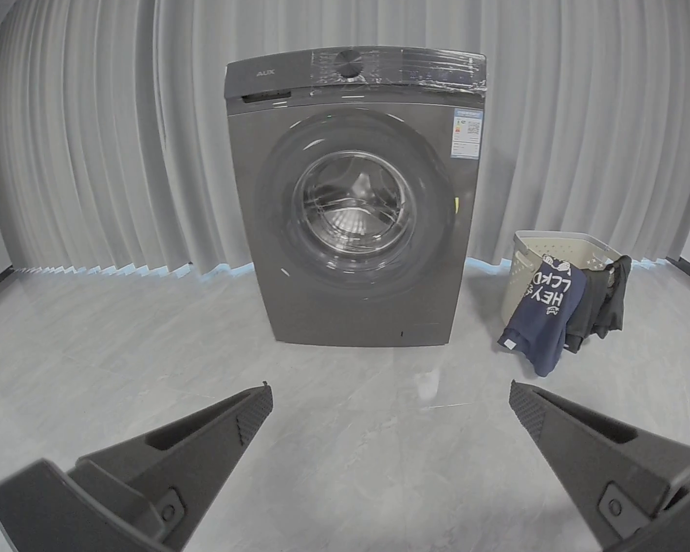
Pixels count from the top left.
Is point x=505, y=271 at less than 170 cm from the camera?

Yep

